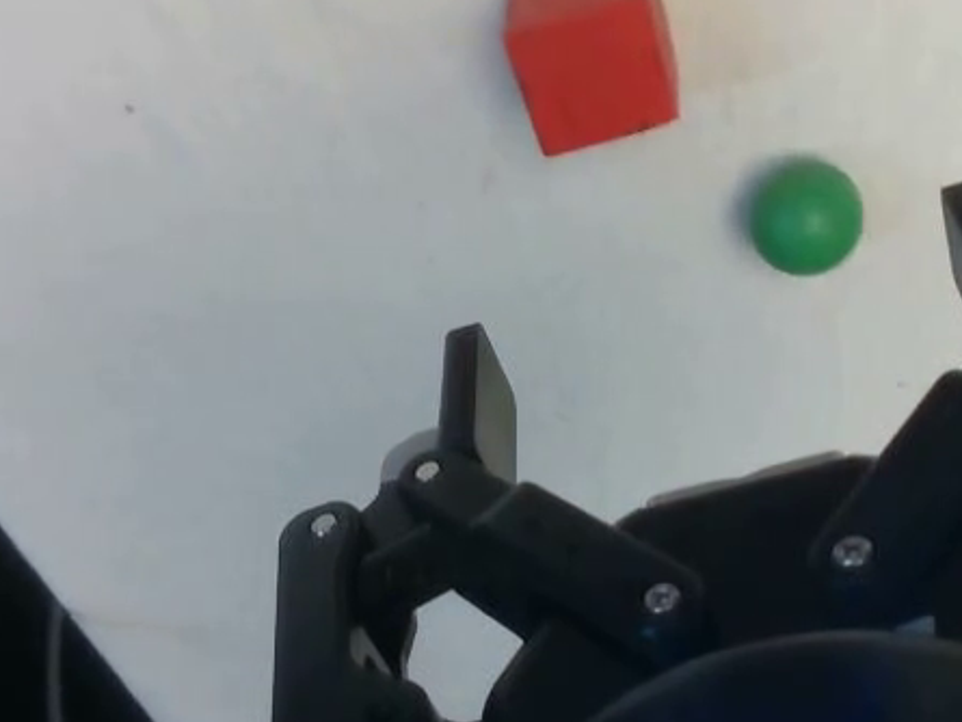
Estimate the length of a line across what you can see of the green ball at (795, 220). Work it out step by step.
Real size ≈ 4.3 cm
Endpoints: (760, 256), (844, 172)
Apparent size = √((844 - 760)² + (256 - 172)²) = 119 px
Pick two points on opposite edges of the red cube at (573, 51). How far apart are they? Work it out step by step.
Real size ≈ 5.3 cm
Endpoints: (514, 69), (667, 23)
Apparent size = √((667 - 514)² + (69 - 23)²) = 160 px
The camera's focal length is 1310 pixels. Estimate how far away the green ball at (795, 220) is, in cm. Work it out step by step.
Distance from the camera = focal length × real size / apparent size = 1310 × 4.3 / 119 = 47.3 cm
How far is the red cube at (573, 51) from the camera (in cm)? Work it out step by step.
Distance from the camera = focal length × real size / apparent size = 1310 × 5.3 / 160 = 43.4 cm
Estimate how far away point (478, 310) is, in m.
0.57
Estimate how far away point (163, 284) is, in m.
0.57
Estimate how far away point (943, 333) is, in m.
0.57
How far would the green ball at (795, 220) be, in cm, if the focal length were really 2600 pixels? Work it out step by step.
Distance from the camera = focal length × real size / apparent size = 2600 × 4.3 / 119 = 93.9 cm
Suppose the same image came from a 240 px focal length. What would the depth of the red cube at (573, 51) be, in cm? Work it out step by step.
Distance from the camera = focal length × real size / apparent size = 240 × 5.3 / 160 = 8.0 cm
